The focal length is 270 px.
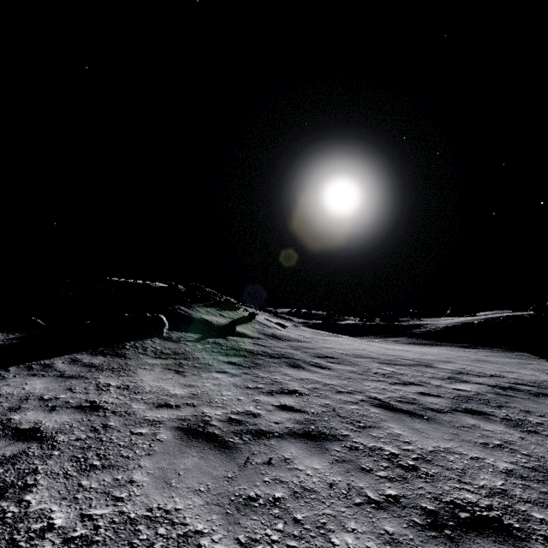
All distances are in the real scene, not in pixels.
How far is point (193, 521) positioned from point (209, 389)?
156 inches

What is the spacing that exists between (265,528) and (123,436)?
257cm

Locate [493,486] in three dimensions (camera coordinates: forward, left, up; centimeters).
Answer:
(343, -275, -267)

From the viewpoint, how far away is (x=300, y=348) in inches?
544

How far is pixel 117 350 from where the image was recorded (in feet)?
30.0

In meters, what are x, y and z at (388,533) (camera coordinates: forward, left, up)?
(2.60, -1.09, -2.46)

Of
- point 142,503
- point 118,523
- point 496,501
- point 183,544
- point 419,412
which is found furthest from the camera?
point 419,412

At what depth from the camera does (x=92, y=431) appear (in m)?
4.09

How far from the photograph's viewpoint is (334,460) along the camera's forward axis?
149 inches

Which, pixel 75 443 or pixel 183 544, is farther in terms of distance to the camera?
pixel 75 443

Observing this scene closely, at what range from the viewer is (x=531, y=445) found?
464 cm

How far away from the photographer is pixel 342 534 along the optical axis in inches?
100

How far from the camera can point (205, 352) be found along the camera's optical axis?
10.3m

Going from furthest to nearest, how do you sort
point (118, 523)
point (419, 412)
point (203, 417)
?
1. point (419, 412)
2. point (203, 417)
3. point (118, 523)

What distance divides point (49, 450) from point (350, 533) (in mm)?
3736

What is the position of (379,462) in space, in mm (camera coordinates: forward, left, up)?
(3791, -1463, -2612)

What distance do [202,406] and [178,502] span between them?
2.59 meters

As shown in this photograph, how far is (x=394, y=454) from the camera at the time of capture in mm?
4043

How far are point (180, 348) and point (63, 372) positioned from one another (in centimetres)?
397

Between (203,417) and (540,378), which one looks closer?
(203,417)

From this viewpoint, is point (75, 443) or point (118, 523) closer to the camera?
point (118, 523)

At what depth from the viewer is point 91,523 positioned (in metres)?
2.47

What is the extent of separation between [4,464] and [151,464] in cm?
165
